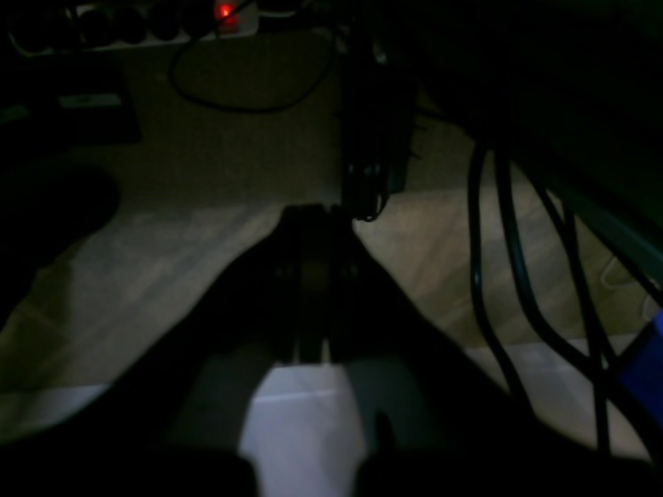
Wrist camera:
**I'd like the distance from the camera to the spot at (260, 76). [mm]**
Depth: 611 mm.

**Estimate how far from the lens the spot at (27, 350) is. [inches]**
37.5 in from the camera.

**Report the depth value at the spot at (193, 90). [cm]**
Looks like 60.8 cm.

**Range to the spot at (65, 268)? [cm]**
Looks like 80.9 cm.

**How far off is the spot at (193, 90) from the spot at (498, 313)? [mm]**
That's roughly 972 mm.

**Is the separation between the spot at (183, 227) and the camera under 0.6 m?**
No.

